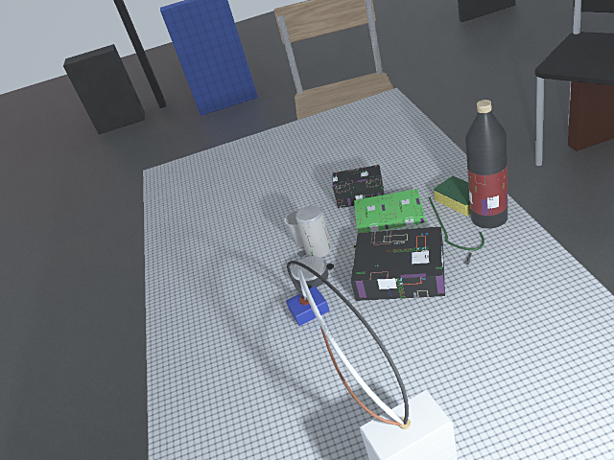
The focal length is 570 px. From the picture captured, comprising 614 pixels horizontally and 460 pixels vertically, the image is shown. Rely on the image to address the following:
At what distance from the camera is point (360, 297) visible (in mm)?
1256

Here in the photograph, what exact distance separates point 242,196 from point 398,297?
67.2cm

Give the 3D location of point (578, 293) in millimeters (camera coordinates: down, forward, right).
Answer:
(130, 1133, 551)

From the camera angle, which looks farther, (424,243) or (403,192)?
(403,192)

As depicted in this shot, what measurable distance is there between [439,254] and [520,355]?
0.276 meters

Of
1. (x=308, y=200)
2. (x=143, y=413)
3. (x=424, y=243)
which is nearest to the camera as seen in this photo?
(x=424, y=243)

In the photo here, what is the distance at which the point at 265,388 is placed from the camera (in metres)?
1.136

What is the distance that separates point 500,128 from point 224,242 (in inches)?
30.35

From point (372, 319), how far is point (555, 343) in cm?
36.5

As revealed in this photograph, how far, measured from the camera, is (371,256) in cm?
127.6

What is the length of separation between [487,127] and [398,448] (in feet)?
2.311

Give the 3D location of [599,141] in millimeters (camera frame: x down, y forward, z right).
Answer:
(-408, 2561, 1344)

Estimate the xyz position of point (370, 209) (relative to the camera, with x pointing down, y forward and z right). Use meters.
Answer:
(-0.054, 1.477, 0.167)

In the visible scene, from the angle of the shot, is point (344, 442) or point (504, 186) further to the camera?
point (504, 186)

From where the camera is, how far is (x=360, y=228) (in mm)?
1436

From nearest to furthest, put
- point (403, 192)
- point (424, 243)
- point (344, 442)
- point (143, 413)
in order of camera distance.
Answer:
point (344, 442) < point (424, 243) < point (403, 192) < point (143, 413)

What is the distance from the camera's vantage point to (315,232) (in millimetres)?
1357

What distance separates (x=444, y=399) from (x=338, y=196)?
66.9 centimetres

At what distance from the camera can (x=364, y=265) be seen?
49.51 inches

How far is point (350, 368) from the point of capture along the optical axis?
86.4 centimetres

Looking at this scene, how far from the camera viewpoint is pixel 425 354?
3.633 ft

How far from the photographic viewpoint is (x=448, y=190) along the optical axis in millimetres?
1439

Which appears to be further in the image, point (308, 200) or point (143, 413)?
point (143, 413)
